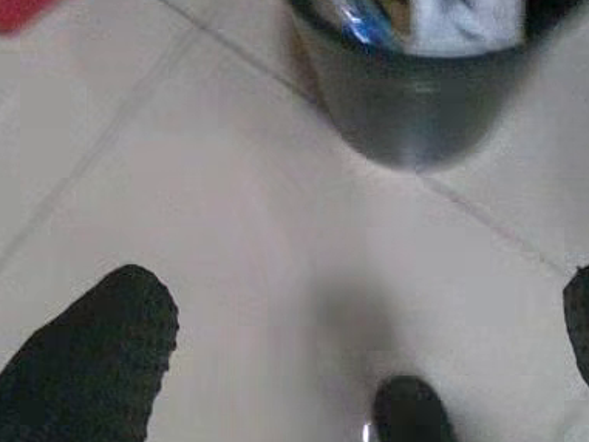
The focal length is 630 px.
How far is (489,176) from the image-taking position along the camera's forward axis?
2.056 ft

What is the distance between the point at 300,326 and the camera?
0.623m

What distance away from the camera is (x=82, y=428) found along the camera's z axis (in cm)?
7.0

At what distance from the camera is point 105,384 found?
76mm

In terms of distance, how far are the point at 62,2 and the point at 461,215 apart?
1.728ft

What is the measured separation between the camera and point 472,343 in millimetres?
590

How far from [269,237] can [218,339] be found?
0.378 feet

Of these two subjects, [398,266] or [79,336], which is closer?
[79,336]

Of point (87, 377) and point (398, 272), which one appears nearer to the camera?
point (87, 377)

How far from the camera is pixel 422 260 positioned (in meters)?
0.618

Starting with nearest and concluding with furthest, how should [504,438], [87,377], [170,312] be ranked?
[87,377] < [170,312] < [504,438]

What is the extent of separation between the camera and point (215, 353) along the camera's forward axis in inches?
24.68

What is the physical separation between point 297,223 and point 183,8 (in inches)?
11.42

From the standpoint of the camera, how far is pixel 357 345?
0.606m

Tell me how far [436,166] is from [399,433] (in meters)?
0.264

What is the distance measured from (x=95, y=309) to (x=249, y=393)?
21.29 inches

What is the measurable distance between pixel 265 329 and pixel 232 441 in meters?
0.110

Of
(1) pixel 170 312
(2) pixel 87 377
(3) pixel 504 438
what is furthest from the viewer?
(3) pixel 504 438

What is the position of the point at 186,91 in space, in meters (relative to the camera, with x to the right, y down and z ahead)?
(-0.119, -0.141, 0.710)

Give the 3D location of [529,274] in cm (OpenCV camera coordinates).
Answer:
(22.6, 5.2, 59.7)

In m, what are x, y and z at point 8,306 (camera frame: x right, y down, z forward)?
(-0.298, 0.090, 0.667)

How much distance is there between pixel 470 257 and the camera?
2.001 feet

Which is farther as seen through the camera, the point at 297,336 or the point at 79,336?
the point at 297,336
